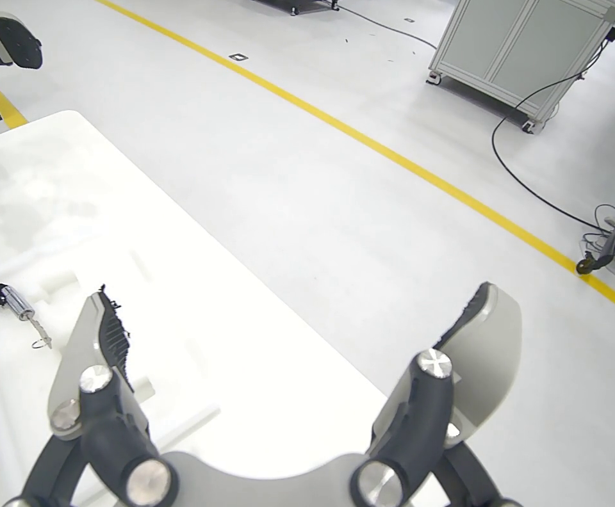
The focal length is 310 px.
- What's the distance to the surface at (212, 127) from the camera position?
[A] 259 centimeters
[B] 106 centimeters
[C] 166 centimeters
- C
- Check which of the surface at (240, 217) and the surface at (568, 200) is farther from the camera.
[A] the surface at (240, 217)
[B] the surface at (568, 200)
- B
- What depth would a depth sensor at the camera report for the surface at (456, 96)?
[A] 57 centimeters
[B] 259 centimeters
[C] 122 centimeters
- B
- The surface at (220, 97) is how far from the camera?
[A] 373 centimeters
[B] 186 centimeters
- B
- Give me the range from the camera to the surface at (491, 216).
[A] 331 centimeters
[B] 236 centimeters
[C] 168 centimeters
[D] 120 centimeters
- C
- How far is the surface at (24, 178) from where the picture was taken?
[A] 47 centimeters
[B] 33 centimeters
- A
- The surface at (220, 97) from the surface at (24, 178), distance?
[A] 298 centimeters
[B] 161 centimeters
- B
